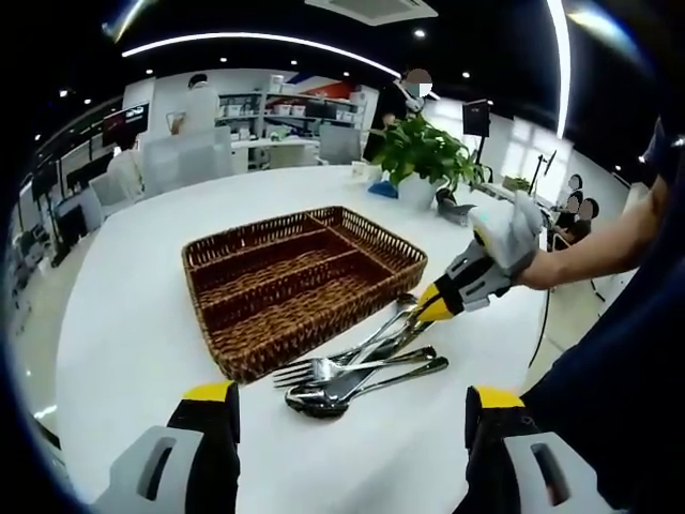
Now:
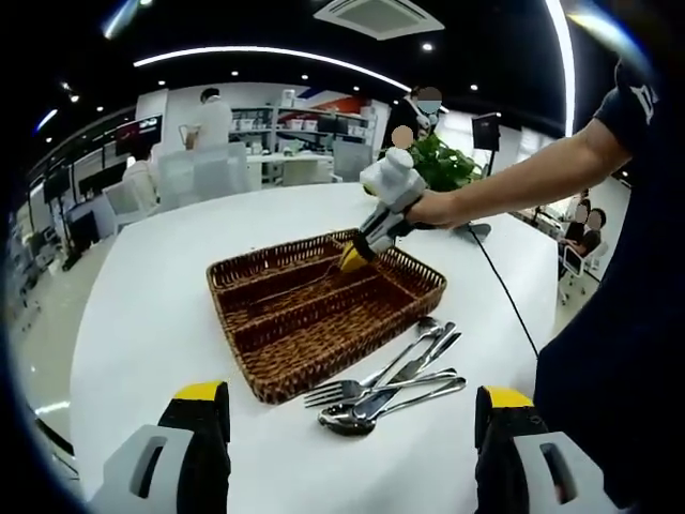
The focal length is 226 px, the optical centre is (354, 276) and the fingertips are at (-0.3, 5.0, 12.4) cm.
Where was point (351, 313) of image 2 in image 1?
[326, 289]
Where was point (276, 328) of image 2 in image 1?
[247, 304]
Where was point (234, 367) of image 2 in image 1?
[202, 344]
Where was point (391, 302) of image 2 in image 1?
[368, 279]
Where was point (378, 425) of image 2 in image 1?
[351, 406]
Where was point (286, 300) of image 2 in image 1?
[260, 276]
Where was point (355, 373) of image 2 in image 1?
[328, 351]
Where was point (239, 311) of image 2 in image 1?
[213, 289]
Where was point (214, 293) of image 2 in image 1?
[188, 271]
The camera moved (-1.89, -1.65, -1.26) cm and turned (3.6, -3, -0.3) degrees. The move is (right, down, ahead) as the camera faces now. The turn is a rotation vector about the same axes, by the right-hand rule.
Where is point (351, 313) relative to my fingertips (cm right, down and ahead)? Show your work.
Match in image 1: (326, 289)
Lens distortion: small
With the camera's turn undone = (326, 289) rotated by (-3.6, 3, 0.3) degrees = (338, 303)
Shift in x = 338 − 351 = -13 px
Pixels from centre = 338 − 354 = -16 px
Depth = (focal length × move right − pixels from centre × move ahead) ÷ shift = (226 × (-1.89) − (-16) × (-1.26)) ÷ (-13) = (-427.14 − 20.16) ÷ (-13) = -447.3 ÷ (-13) = 34.4 cm
Right of the camera = (x − centre x) × depth ÷ focal length = (351 − 354) × 34.4 ÷ 226 = -0.5 cm
Down from the camera = (y − centre y) × depth ÷ focal length = (313 − 276) × 34.4 ÷ 226 = 5.6 cm
Offset = (right, down, depth) − fingertips = (-0.5, 5.6, 34.4) − (-0.3, 5.0, 12.4) = (-0.2, 0.6, 22.0) cm
Between the fingers? no
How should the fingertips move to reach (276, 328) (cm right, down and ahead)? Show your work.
Match in image 1: (247, 304)
Lens distortion: too large to triangulate
Depth ≈ 27.2 cm
Right of the camera ≈ -10.0 cm
Down from the camera ≈ 6.6 cm
Offset = (right, down, depth) − fingertips = (-10.0, 6.6, 27.2) − (-0.3, 5.0, 12.4) = (-9.7, 1.6, 14.8) cm
Between the fingers? no
